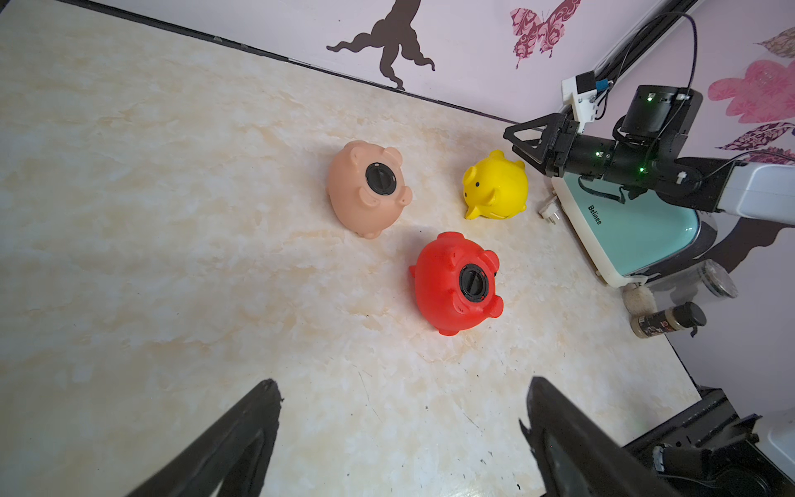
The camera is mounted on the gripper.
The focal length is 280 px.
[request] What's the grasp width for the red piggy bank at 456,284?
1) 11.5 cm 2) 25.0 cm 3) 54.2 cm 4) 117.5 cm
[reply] 1
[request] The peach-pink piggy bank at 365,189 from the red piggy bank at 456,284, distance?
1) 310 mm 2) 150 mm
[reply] 2
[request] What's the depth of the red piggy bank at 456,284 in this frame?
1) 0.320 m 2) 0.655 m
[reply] 1
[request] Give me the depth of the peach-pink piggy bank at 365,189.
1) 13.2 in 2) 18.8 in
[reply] 1
